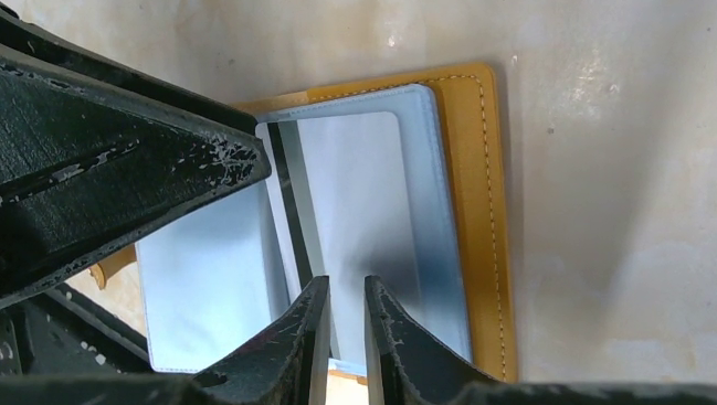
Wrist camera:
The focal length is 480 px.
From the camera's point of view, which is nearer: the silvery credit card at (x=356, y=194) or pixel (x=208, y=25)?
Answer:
Looks like the silvery credit card at (x=356, y=194).
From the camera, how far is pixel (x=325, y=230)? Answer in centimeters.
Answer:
Depth: 15.7 centimeters.
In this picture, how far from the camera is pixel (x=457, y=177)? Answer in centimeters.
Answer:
Depth: 13.2 centimeters.
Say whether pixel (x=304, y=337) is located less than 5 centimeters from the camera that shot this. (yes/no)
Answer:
No
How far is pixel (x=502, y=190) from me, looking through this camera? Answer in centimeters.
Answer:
Roughly 12.7 centimeters.
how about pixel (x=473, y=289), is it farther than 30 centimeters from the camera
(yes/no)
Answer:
No
